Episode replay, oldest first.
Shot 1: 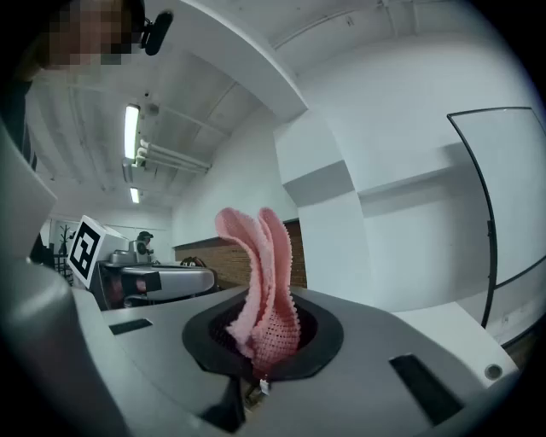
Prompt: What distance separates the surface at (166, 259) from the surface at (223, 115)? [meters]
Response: 5.31 meters.

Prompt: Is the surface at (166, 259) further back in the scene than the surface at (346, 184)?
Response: Yes.

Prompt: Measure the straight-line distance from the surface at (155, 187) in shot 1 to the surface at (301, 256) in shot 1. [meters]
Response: 4.28 meters.

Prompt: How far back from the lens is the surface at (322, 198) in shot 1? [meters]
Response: 0.79 meters.

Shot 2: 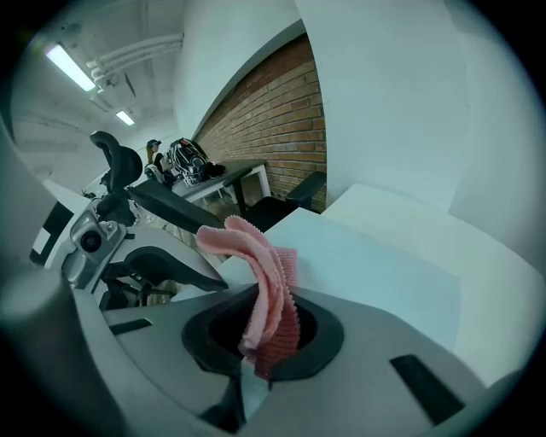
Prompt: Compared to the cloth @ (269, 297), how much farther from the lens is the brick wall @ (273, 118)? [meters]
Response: 0.65 meters.

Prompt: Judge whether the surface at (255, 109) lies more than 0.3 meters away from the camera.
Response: Yes.

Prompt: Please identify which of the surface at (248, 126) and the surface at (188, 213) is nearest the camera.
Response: The surface at (188, 213).

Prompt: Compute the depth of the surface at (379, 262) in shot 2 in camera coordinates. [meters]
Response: 0.12 meters.

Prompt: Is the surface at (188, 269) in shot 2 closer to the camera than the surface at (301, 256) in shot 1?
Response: Yes.

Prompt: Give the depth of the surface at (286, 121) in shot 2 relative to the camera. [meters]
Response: 0.68 meters.

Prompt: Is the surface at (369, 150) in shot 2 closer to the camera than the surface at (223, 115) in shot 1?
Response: Yes.

